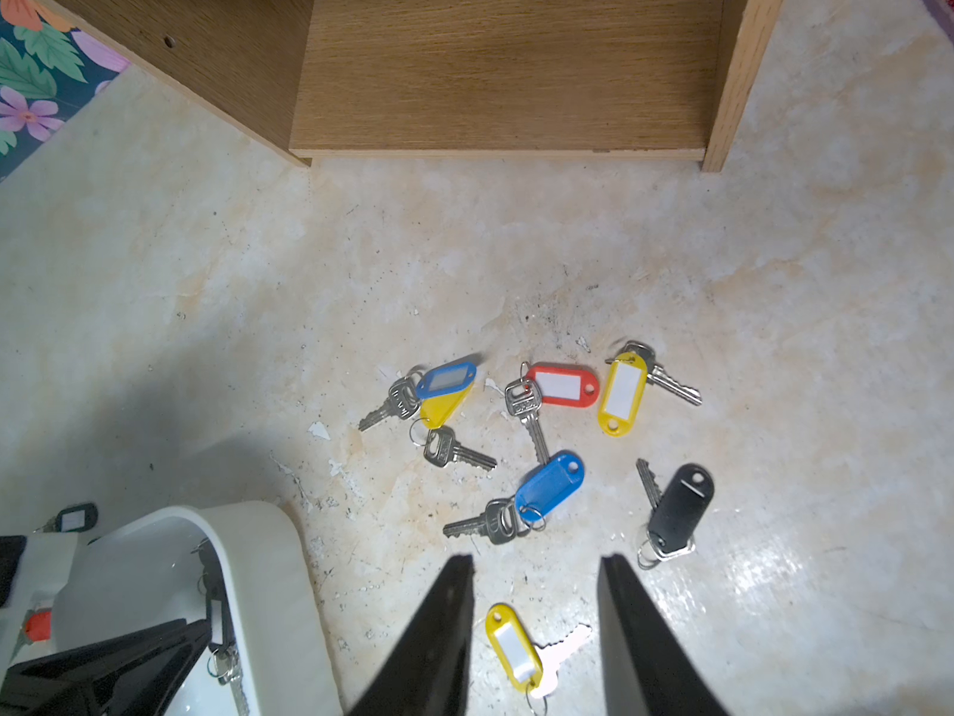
On which side of the black-tagged key at column 687, row 496 do the gripper's jaws appear in the photo, left or right?
Answer: left
For the yellow-tagged key at column 627, row 369 to end up horizontally centred in the image, which way sideways does it need to move?
Answer: left
In the picture, does the path from the black-tagged key at column 687, row 496 to the red-tagged key at column 567, row 383 go down or up?
Answer: up
Is advancing the gripper 30 centimetres enough to take its fingertips past the yellow-tagged key at column 627, row 369? Answer yes or no.
Answer: yes
Quick check: is the gripper on the right side of the red-tagged key at column 567, row 383? Answer yes or no.
Answer: no
In the image, to move the black-tagged key at column 687, row 496 to the yellow-tagged key at column 627, row 369, is the direction down or up?
Answer: up
